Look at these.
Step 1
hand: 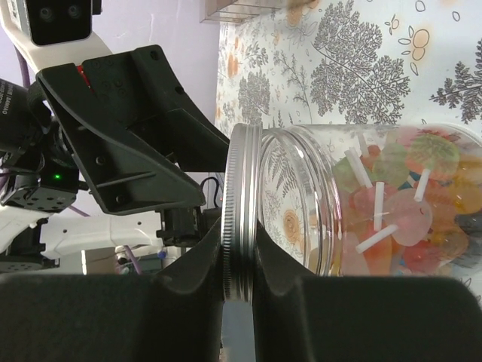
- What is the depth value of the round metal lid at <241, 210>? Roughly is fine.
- About 104 mm
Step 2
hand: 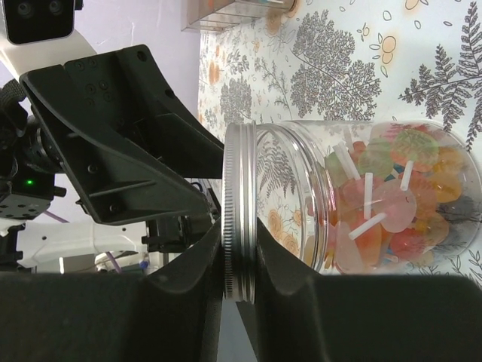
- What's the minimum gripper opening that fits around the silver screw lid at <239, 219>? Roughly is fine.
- About 12 mm
